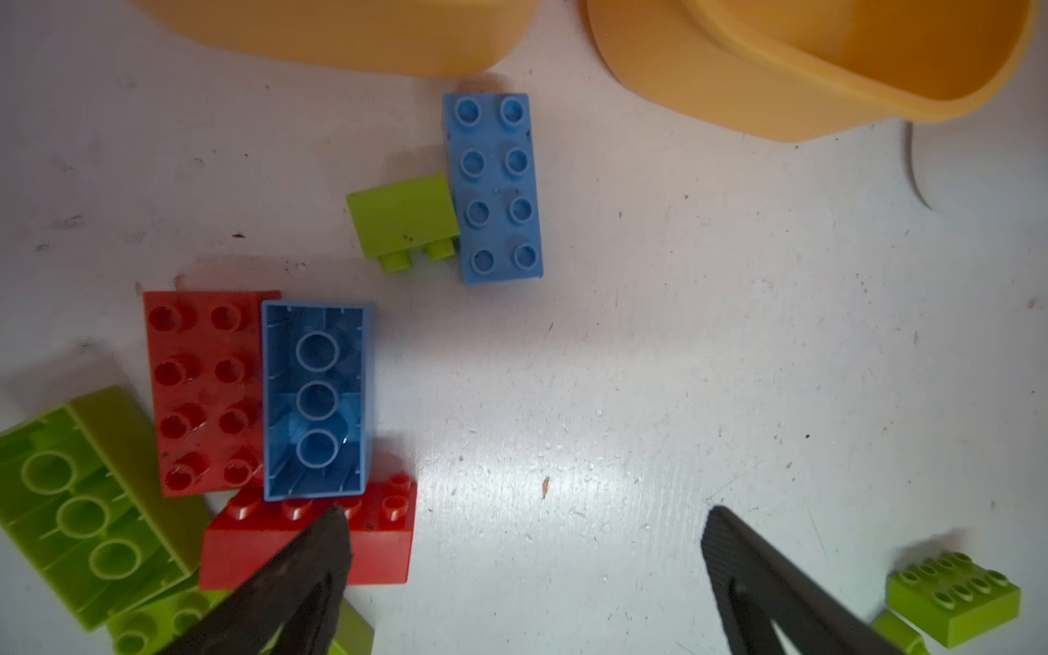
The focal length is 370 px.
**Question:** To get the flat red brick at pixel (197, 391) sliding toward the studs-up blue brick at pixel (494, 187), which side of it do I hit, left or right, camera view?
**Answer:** Left.

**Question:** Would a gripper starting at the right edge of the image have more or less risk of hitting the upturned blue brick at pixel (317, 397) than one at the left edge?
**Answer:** Less.

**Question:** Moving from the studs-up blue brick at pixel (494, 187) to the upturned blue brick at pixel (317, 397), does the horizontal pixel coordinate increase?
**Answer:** No.

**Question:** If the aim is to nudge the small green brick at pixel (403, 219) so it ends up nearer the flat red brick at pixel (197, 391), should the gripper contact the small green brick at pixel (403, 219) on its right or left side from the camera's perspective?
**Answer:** Right.

